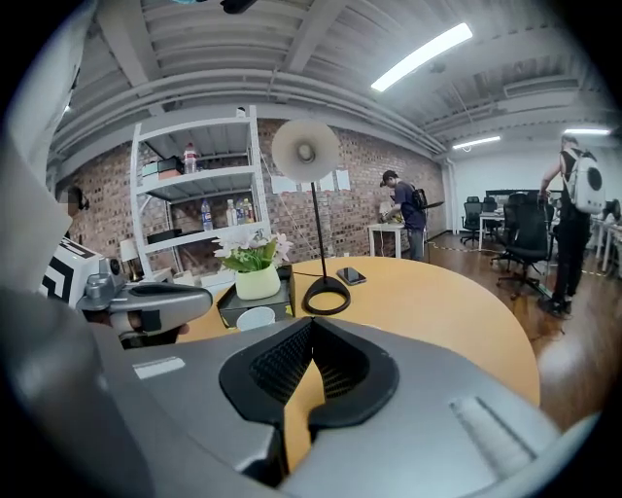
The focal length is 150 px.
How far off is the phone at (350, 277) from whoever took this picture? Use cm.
54.0 cm
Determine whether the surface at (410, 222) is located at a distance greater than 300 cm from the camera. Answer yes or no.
No
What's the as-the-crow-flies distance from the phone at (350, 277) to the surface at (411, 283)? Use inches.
8.6 in
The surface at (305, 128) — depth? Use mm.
236 mm
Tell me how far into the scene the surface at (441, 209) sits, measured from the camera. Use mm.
3576 mm
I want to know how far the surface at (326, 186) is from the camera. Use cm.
186.7 cm
